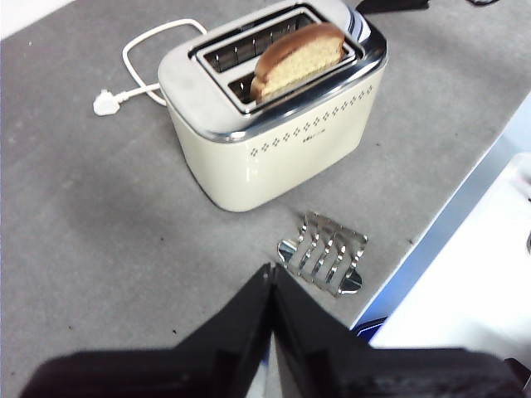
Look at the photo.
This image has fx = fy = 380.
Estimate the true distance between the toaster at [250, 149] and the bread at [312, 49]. 11.9cm.
